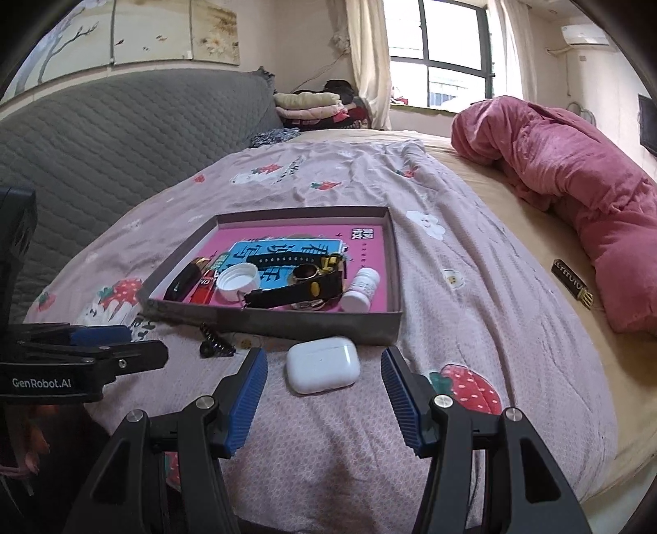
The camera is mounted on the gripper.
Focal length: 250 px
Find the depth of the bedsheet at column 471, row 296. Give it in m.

0.257 m

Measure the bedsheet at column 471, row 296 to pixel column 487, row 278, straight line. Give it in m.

0.044 m

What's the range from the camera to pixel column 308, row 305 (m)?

0.243 m

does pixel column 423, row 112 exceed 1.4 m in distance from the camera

yes

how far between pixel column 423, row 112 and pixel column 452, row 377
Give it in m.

3.085 m

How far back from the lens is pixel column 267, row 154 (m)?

0.881 m

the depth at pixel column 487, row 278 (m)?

0.272 m

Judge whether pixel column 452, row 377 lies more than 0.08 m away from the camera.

yes

